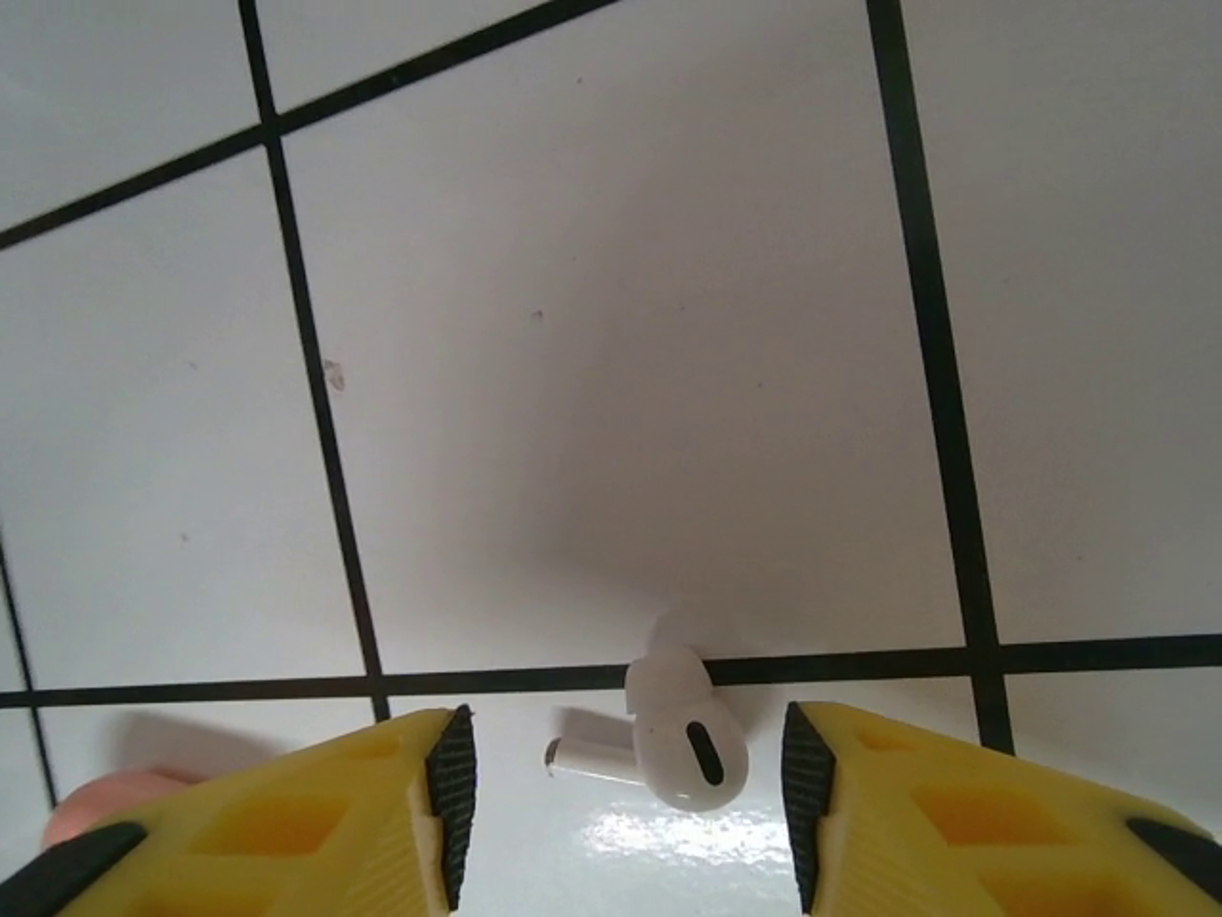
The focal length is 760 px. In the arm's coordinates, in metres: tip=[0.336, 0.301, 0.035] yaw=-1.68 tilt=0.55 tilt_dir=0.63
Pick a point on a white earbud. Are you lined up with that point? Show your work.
White earbud: pixel (678, 736)
Spot straight below the gripper: (677, 689)
Gap right in the image: about 0.002 m
Gap up in the image: about -0.005 m
Image right, in the arm's axes = (cos(yaw), sin(yaw)) = (cos(-1.68), sin(-1.68)) = (-0.109, -0.994)
Image up, in the arm's axes = (-sin(yaw), cos(yaw)) = (0.994, -0.109)
Move = gap right * image right + gap up * image up = 0.002 * (-0.109, -0.994) + (-0.005) * (0.994, -0.109) = (-0.005, -0.001) m
Goal = tip + move = (0.336, 0.301) + (-0.005, -0.001) = (0.331, 0.300) m
Distance to move = sqrt((-0.005)^2 + (-0.001)^2) = 0.005 m
Lined up (within 0.02 m)? 0.005 < 0.02, so yes
